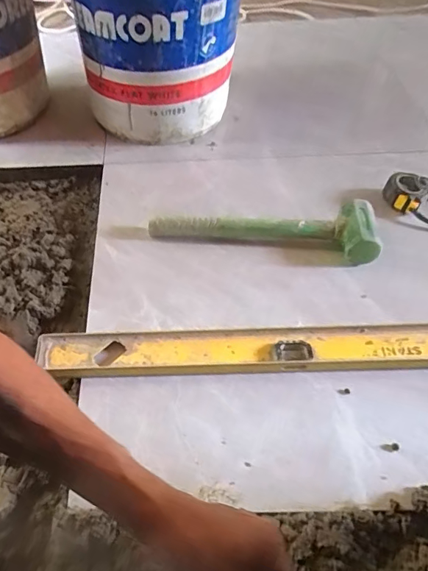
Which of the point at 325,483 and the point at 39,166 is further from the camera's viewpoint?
the point at 39,166

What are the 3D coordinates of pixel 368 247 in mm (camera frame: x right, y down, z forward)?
(200, -44, 632)

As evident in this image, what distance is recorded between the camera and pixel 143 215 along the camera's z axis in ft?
2.471

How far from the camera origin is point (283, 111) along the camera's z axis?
3.062 feet

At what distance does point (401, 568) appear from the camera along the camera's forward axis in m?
0.386

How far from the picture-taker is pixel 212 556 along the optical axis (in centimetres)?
26.1

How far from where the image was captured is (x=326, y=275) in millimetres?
642

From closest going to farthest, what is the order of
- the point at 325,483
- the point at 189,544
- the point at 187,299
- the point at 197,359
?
1. the point at 189,544
2. the point at 325,483
3. the point at 197,359
4. the point at 187,299

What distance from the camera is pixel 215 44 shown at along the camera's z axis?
2.476 ft

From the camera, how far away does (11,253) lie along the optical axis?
2.152ft

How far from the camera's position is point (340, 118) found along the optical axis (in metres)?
1.063

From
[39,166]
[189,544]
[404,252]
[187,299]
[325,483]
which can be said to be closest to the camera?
[189,544]

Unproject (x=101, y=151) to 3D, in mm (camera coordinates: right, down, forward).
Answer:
(-212, -242, 830)

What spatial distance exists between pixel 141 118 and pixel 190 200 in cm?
17.3

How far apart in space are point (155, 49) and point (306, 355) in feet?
1.700

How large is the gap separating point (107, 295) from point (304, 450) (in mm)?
321

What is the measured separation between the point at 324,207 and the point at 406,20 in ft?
2.365

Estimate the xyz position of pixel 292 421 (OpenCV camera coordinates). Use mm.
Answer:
(85, 154, 491)

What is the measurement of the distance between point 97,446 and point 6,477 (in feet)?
0.770

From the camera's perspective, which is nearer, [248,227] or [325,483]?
[325,483]

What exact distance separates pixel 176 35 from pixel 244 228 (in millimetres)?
314

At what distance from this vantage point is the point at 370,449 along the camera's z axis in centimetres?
47.3

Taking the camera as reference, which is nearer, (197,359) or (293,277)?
(197,359)
